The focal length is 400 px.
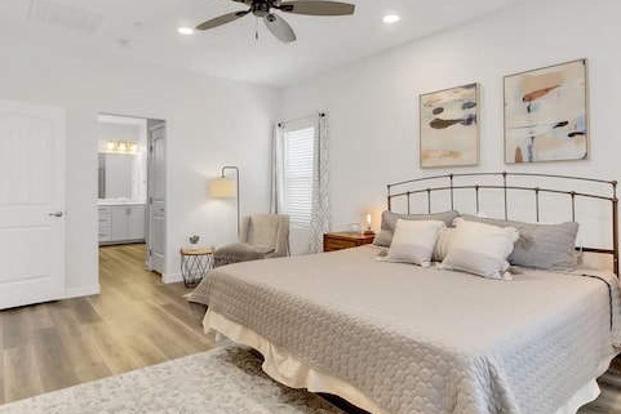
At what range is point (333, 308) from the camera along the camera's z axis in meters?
2.08

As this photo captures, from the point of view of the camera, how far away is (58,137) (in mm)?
4358

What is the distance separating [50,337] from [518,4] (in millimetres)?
4883

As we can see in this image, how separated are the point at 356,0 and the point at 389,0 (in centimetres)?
27

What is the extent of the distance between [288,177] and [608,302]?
4289 millimetres

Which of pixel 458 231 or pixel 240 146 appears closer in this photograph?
pixel 458 231

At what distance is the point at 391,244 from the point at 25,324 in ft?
11.1

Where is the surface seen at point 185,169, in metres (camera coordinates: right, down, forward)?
(-1.71, -0.51, 5.47)

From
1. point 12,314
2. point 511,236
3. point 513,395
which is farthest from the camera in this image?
point 12,314

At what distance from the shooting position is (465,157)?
12.6 ft

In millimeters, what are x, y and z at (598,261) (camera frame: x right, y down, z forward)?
(2207, 414, 3093)

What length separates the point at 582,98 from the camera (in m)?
3.07

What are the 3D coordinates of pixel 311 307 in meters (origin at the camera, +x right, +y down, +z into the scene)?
(0.01, 0.54, 2.18)

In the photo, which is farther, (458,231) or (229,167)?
(229,167)

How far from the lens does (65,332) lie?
348 centimetres

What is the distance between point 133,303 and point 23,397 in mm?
1970

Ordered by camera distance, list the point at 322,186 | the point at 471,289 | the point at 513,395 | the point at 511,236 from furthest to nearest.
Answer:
the point at 322,186 > the point at 511,236 > the point at 471,289 > the point at 513,395

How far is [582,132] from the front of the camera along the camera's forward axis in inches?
121

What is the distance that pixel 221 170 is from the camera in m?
5.78

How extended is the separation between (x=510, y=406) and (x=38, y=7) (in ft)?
14.6

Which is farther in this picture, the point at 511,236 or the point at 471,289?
the point at 511,236

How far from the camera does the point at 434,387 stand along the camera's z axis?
1568 millimetres

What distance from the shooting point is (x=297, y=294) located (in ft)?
7.66
